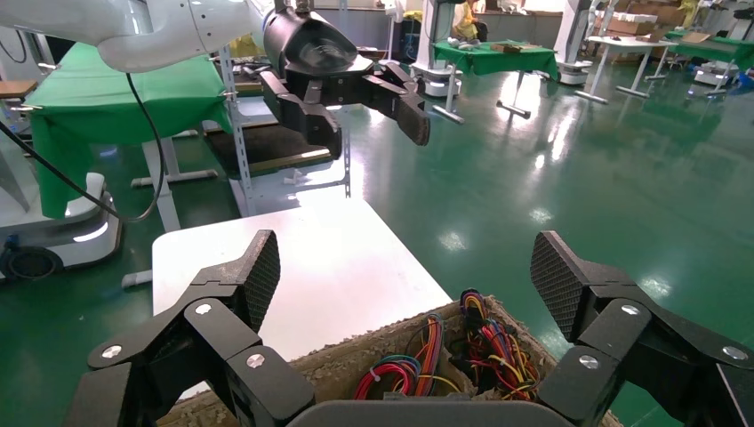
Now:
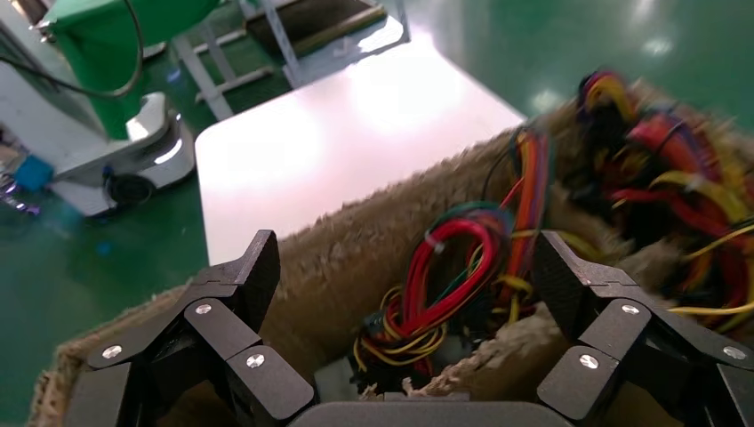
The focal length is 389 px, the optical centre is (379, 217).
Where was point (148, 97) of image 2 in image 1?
[88, 177]
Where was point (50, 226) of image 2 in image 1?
out of view
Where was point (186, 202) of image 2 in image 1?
[91, 287]
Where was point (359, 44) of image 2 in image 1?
[306, 176]
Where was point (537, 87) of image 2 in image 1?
[445, 238]
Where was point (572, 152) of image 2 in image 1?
[455, 330]
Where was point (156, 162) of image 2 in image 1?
[75, 240]
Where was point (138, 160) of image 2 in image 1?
[53, 235]
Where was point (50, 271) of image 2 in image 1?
out of view
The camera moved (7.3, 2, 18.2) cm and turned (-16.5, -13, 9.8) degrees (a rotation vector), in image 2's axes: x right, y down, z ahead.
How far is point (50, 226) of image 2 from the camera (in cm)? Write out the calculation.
Same point in image 1: out of view, so can't triangulate
Depth ≈ 196.0 cm
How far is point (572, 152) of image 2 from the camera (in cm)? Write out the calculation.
Same point in image 1: (455, 330)
Lens distortion: small
Corrected for the turn = (455, 330) rotated by (16.5, 13, -9.8) degrees = (558, 196)
Disparity in y = 196 - 152 = 44 px
Pixels from centre = 196 - 217 = -21 px
Depth = (focal length × move down - pixels from centre × move ahead) / disparity = (389 × 2 - (-21) × 18.2) / 44 = (778 - (-382.2)) / 44 = 1160.2 / 44 = 26.4 cm
